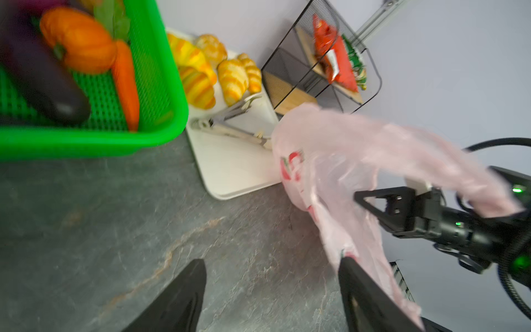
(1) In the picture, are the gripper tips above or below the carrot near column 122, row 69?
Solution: Below.
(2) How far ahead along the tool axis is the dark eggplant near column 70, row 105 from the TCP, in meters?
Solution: Approximately 0.154 m.
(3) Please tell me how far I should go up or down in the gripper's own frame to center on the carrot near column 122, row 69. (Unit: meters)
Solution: Up by 0.080 m.
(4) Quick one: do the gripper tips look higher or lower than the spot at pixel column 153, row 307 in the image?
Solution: Higher.
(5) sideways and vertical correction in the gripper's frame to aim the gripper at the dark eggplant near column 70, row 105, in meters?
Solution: Left by 0.218 m, up by 0.048 m.
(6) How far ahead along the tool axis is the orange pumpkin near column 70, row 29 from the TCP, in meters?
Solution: Approximately 0.212 m.
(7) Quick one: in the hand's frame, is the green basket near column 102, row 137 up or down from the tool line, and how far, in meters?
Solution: Up by 0.029 m.
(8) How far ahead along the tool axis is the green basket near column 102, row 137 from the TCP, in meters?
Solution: Approximately 0.108 m.
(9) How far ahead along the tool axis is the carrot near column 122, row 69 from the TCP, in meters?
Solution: Approximately 0.251 m.
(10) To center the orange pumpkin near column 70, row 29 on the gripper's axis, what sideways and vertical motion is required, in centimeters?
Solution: Left by 23.7 cm, up by 12.2 cm.
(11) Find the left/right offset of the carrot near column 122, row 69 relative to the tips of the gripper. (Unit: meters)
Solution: Left by 0.216 m.
